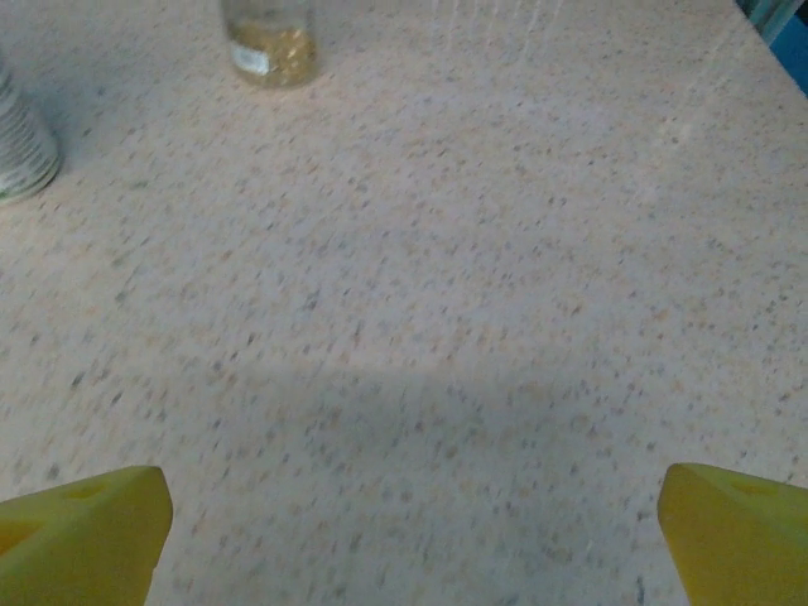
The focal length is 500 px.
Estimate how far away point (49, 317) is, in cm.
18.5
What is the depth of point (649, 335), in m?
0.210
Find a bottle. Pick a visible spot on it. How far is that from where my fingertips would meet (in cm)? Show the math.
Where the fingertips would meet: at (413, 491), depth ≈ 9.3 cm
Bottle: at (270, 32), depth ≈ 24.3 cm
Forward = object depth − fingertip depth = 24.3 − 9.3 = 15.0 cm
Right of the fingertips ≈ -6.8 cm
Down from the fingertips ≈ -17.1 cm
Total distance = √(forward² + right² + down²) = √(15.0² + (-6.8)² + (-17.1)²) = 23.7 cm
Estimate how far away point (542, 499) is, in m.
0.168
